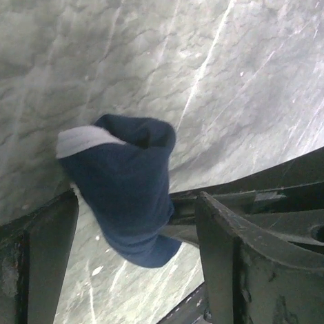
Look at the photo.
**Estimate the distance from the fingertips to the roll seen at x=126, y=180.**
~2.1 centimetres.

